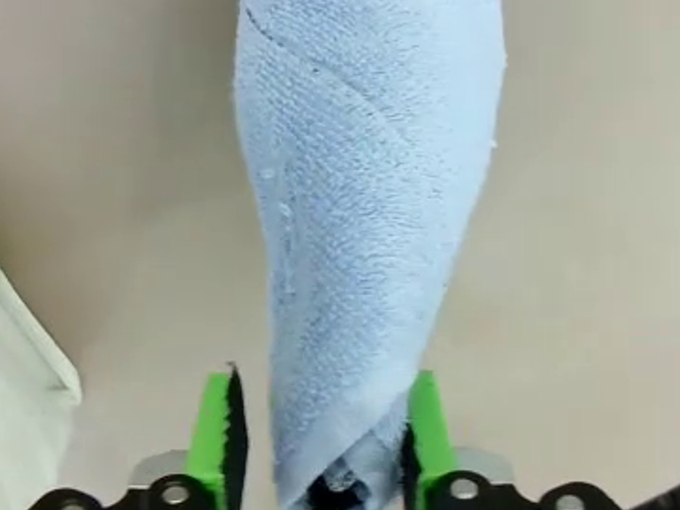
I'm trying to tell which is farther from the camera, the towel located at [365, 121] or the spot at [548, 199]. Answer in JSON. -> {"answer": "spot at [548, 199]"}
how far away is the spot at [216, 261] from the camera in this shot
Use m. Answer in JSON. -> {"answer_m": 0.314}
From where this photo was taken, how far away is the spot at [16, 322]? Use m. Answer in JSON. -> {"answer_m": 0.299}
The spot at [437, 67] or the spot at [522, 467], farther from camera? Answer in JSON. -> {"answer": "spot at [522, 467]"}
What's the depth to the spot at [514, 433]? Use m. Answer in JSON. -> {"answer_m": 0.407}
